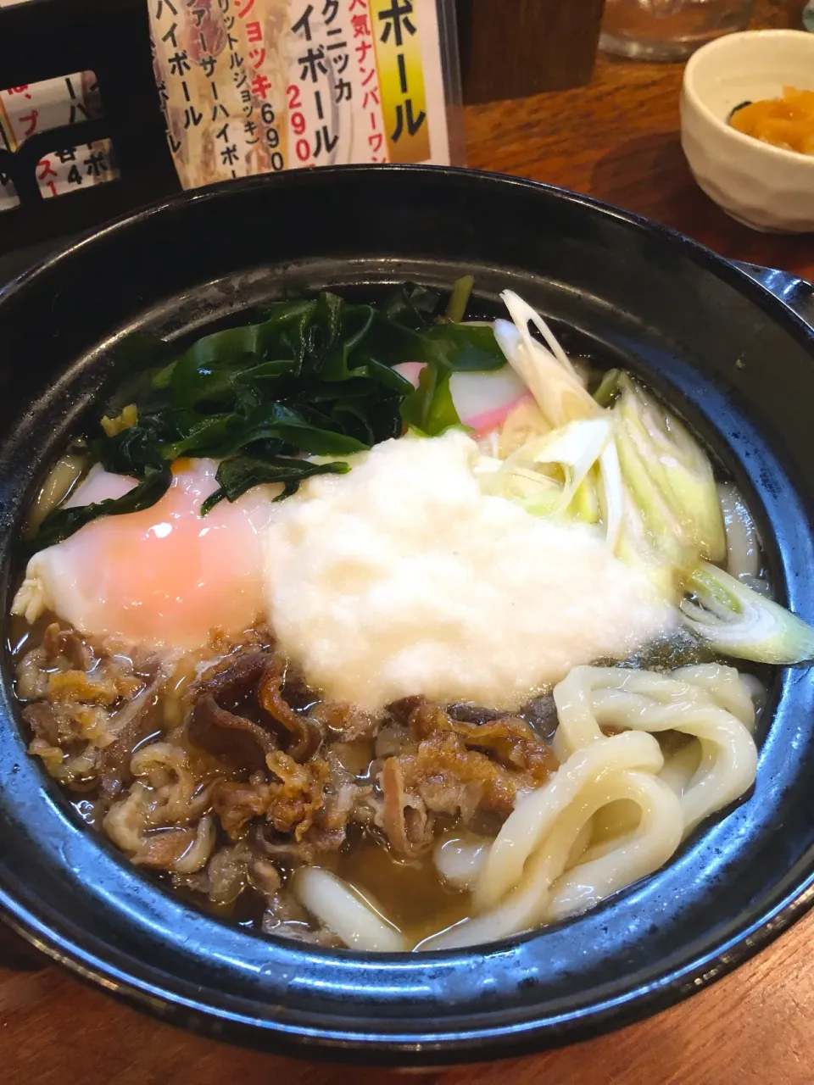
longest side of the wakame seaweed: 12.1 cm
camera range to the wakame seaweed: 27.9 cm
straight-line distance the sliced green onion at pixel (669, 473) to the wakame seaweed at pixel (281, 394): 9.8 cm
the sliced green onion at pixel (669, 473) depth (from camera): 27.0 cm
